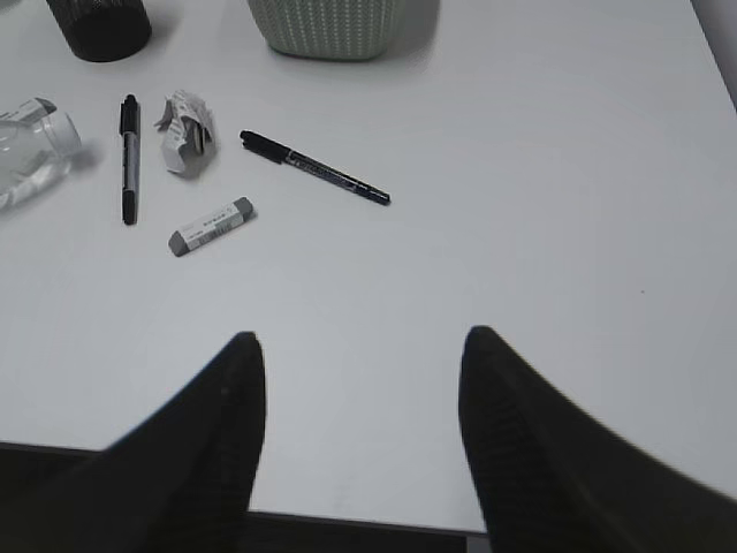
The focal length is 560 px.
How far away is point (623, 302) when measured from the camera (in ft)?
1.242

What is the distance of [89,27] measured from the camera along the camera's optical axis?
0.504m

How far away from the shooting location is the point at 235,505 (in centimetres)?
9.7

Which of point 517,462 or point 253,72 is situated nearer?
point 517,462

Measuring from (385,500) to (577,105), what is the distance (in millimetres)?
360

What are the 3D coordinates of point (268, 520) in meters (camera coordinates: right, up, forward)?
(-0.055, -0.144, 0.309)

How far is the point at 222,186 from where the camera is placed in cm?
44.2

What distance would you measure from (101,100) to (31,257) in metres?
0.166

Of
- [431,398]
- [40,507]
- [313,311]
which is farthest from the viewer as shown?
[313,311]

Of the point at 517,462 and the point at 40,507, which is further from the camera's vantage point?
the point at 517,462

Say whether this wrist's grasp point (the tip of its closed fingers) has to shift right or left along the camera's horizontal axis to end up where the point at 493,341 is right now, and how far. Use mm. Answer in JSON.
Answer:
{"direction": "right", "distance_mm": 25}

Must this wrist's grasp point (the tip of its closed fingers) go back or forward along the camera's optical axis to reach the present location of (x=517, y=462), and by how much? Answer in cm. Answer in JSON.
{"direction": "back", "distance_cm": 3.6}

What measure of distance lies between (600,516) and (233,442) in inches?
2.29

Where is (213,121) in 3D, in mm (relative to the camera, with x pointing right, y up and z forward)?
(-134, 114, 484)

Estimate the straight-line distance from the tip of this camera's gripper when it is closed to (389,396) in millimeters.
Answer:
230

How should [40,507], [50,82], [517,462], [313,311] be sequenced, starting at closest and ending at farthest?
[40,507], [517,462], [313,311], [50,82]

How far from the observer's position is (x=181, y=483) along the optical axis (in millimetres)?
69

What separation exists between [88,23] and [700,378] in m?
0.552

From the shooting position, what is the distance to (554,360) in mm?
356

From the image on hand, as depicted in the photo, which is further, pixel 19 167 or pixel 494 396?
pixel 19 167

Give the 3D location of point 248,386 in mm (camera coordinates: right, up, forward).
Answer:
(-22, -24, 102)

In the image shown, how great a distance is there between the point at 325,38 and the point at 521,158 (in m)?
0.202

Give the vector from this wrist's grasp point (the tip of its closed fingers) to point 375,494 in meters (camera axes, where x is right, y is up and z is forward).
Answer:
(0.004, -0.106, 0.191)

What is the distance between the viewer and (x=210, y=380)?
0.095 metres

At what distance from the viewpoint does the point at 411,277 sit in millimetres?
391

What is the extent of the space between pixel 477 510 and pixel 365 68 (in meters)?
0.381

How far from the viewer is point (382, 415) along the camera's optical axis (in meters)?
0.336
